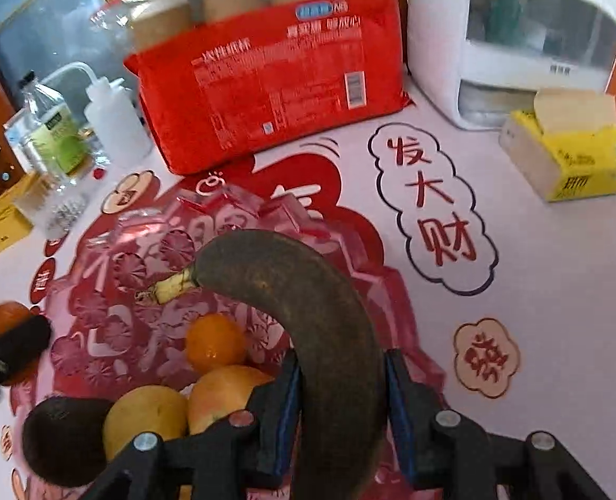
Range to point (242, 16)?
It's 226 mm away.
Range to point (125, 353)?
It's 214 mm away.
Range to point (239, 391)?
It's 134 mm away.
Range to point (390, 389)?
It's 92 mm away.
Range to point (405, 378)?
It's 91 mm away.
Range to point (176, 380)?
It's 204 mm away.
